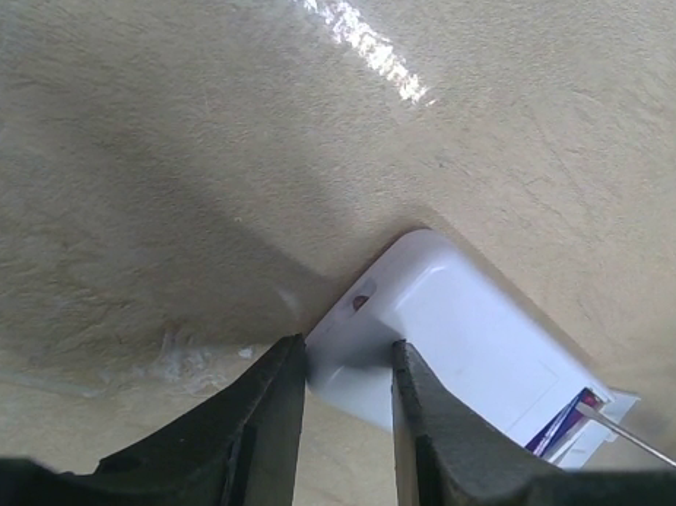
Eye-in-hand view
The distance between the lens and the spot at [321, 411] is 6.9in.
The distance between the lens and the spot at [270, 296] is 5.8in.
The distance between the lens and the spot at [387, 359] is 5.9in.
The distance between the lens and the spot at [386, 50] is 4.9in.
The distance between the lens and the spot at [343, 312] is 5.8in.
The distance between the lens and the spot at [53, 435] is 5.6in.
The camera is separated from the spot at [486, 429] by 3.4in.
